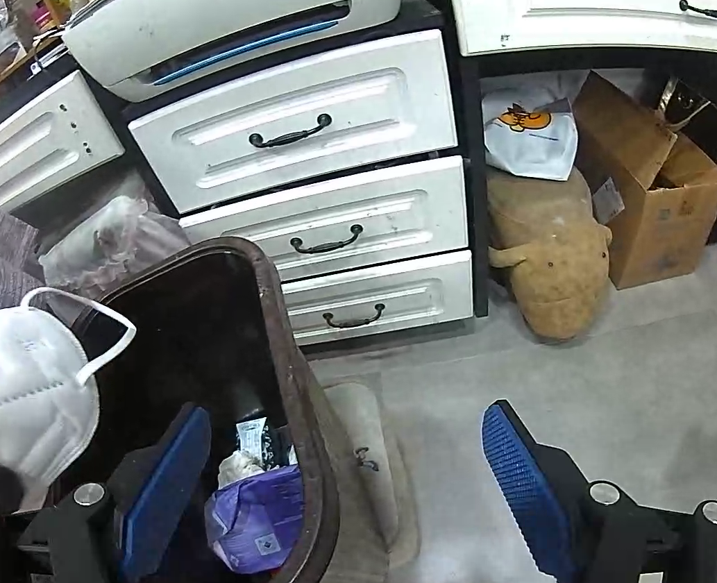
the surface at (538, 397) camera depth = 0.735 m
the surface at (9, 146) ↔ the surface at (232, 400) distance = 0.539 m
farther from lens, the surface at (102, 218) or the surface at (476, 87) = The surface at (102, 218)
